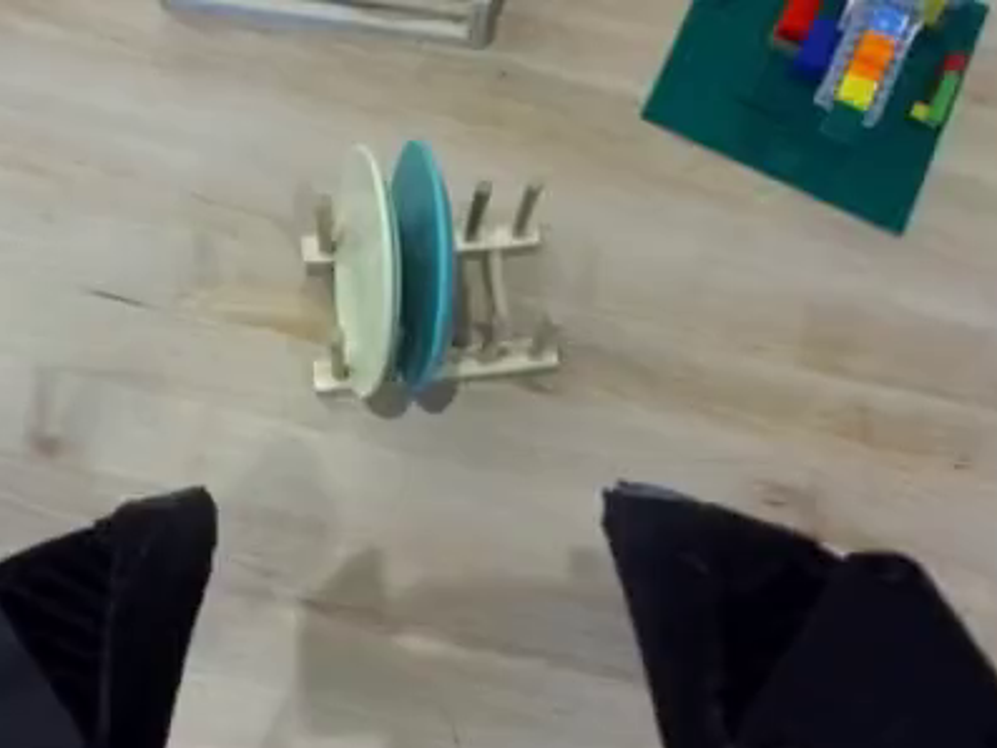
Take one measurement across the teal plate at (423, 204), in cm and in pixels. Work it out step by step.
Actual size: about 10.6 cm
Edges: (421, 141), (429, 384)
Size in the image = sqrt((429 - 421)^2 + (384 - 141)^2) = 243 px
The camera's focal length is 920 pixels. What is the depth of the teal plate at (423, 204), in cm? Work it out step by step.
Depth = focal length * actual size / size in the image = 920 * 10.6 / 243 = 40.1 cm
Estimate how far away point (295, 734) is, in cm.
44.5
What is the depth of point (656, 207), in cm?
50.9
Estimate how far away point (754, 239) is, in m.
0.508
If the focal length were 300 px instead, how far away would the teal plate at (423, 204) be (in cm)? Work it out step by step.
Depth = focal length * actual size / size in the image = 300 * 10.6 / 243 = 13.1 cm
